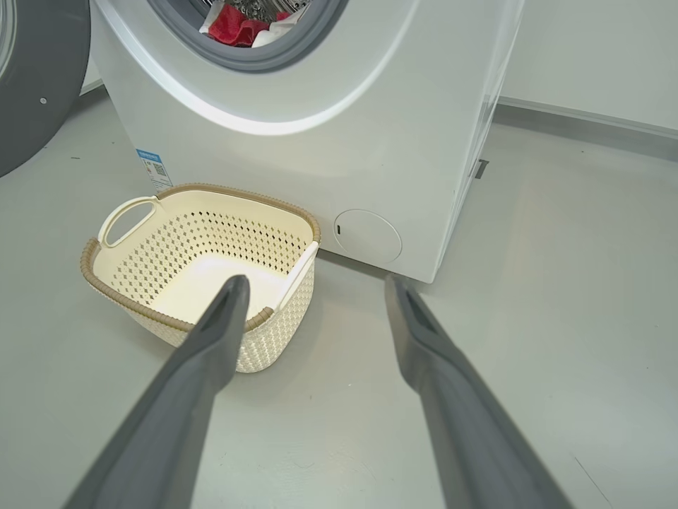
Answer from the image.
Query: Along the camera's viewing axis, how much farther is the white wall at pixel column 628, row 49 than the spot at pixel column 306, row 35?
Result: 35.4 cm
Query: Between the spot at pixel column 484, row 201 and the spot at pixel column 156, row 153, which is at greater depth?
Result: the spot at pixel column 484, row 201
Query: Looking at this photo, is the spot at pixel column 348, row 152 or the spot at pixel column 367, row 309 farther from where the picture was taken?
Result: the spot at pixel column 367, row 309
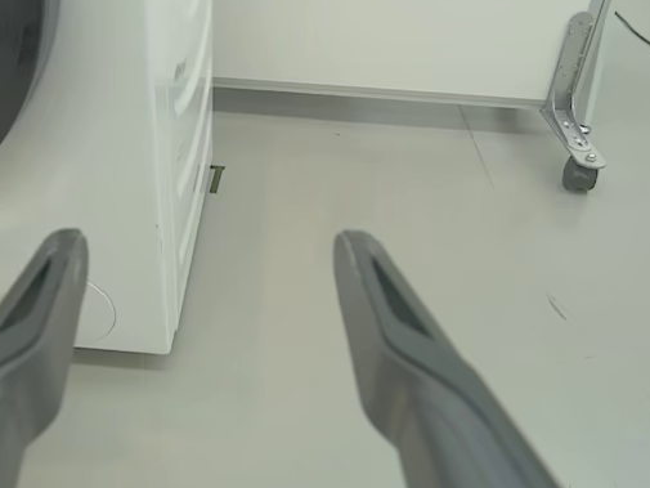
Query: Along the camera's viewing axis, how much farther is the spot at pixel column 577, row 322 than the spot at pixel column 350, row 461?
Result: 21.0 cm
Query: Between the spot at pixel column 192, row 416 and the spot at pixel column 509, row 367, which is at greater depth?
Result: the spot at pixel column 509, row 367
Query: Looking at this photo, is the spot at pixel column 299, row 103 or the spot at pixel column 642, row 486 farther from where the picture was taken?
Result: the spot at pixel column 299, row 103
